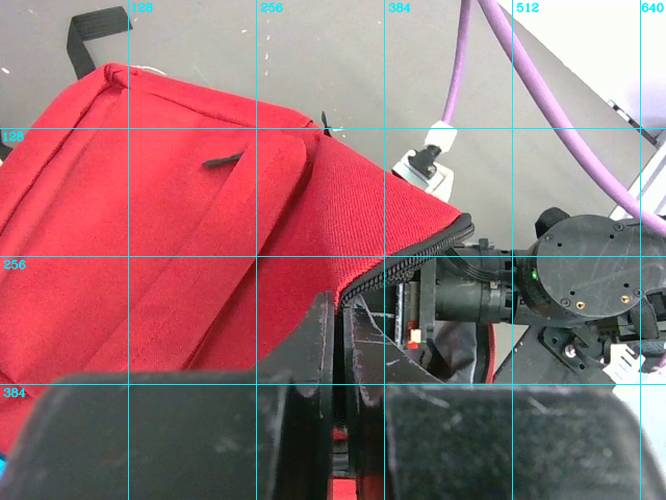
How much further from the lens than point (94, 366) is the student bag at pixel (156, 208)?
approx. 4.6 centimetres

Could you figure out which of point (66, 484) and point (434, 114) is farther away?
point (434, 114)

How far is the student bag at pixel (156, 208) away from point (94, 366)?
approx. 12.8 centimetres

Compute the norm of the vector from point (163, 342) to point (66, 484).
approx. 29.3 centimetres

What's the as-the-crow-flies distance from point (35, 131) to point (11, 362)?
approx. 18.6 centimetres

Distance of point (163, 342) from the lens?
approx. 29.7 centimetres

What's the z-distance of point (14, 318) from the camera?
approx. 29.7 centimetres

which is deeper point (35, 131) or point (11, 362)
point (35, 131)

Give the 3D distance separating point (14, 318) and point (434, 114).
approx. 46.6 centimetres

